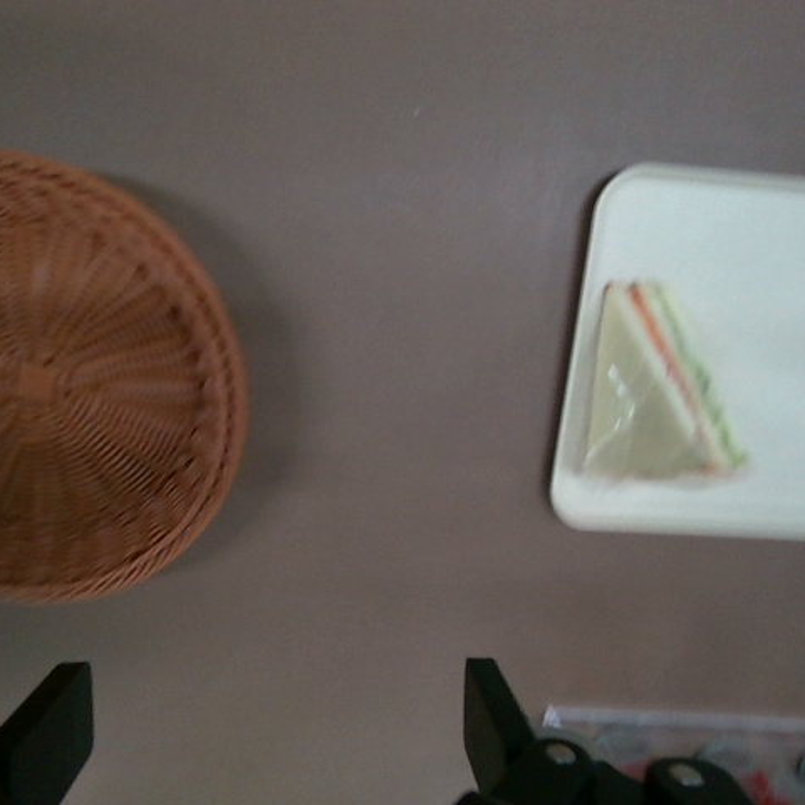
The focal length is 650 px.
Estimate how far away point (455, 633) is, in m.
0.532
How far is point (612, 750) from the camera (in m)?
0.566
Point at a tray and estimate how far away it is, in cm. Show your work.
Pixel: (804, 336)
Edges: (724, 535), (741, 173)
Span in the image = sqrt((741 - 724)^2 + (535 - 173)^2) = 362 px
Real span: about 27.5 cm
Distance = focal length * real span / span in the image = 650 * 27.5 / 362 = 49.4 cm
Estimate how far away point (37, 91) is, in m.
0.415
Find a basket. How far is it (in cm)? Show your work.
Pixel: (12, 368)
Edges: (38, 160), (38, 597)
Span in the image = 597 - 160 = 437 px
Real span: about 28.6 cm
Distance = focal length * real span / span in the image = 650 * 28.6 / 437 = 42.5 cm
